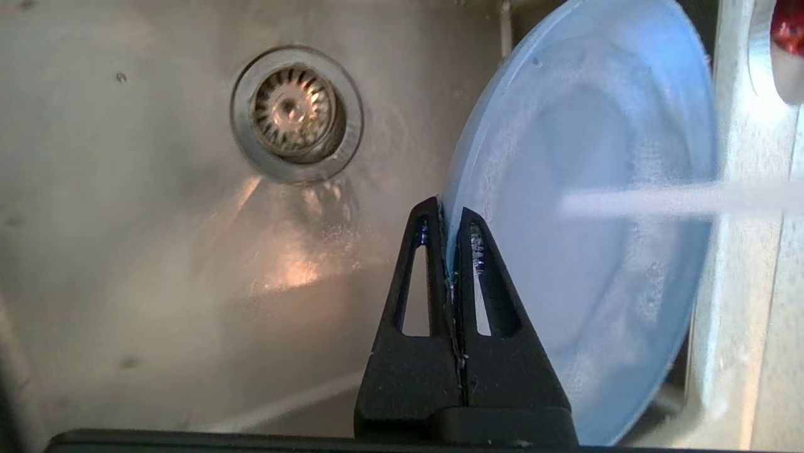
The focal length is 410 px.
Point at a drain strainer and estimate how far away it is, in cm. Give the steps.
Position in the image: (297, 111)
Opposite edges: (296, 47), (296, 181)
Size in pixels = 181 - 47 = 134 px
True size: about 11.2 cm
Distance = focal length * true size / size in pixels = 410 * 11.2 / 134 = 34.3 cm
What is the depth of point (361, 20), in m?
0.365
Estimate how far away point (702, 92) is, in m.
0.197
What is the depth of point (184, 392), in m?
0.340
